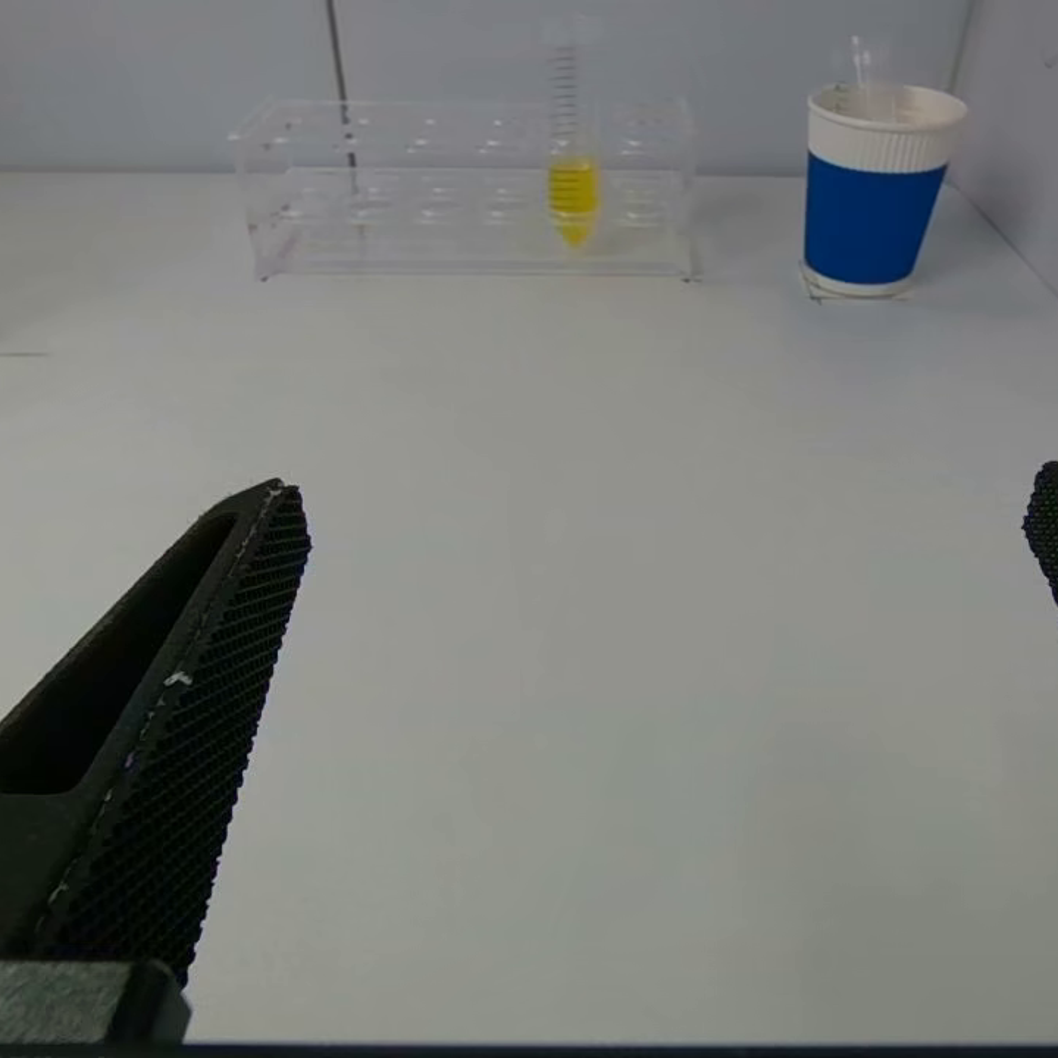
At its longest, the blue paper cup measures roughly 4.3 in.
